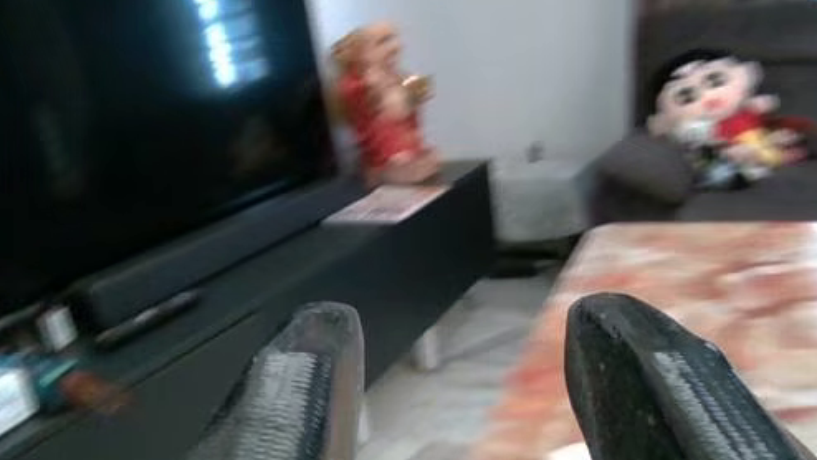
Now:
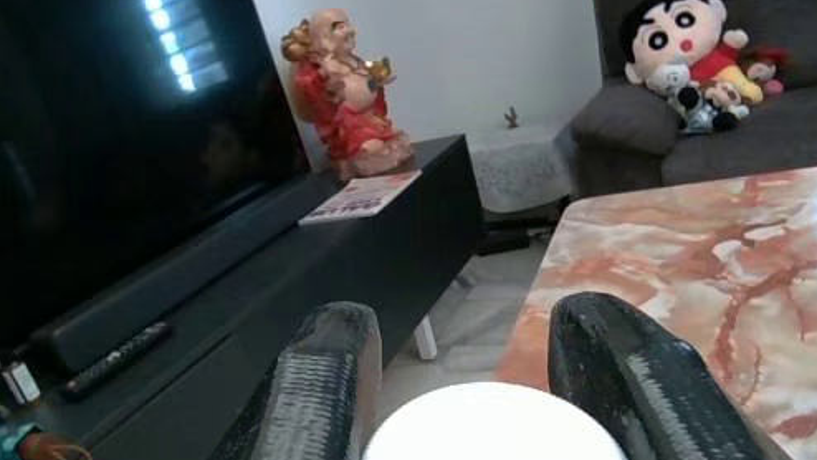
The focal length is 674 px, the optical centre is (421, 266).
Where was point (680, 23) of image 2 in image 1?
[707, 84]
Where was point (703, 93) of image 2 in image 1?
[720, 152]
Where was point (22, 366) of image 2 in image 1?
[61, 311]
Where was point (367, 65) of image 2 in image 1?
[407, 81]
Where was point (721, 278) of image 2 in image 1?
[724, 301]
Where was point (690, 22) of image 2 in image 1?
[717, 83]
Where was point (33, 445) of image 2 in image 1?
[70, 383]
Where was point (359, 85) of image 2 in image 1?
[398, 99]
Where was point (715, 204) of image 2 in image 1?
[727, 241]
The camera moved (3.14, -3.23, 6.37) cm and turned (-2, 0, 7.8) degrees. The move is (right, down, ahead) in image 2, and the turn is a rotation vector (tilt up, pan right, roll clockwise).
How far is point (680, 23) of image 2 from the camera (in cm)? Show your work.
Same point in image 1: (707, 84)
Lens distortion: small
With the camera's turn undone = (707, 84) rotated by (2, 0, -7.8) degrees = (681, 21)
Shift in y = 21 - 23 = -2 px, too small to triangulate
Depth ~ 170.1 cm
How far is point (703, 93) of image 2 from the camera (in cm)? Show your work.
Same point in image 1: (720, 152)
Lens distortion: small
With the camera's turn undone = (720, 152) rotated by (2, 0, -7.8) degrees = (702, 88)
Shift in y = 88 - 93 = -5 px, too small to triangulate
Depth ~ 161.2 cm
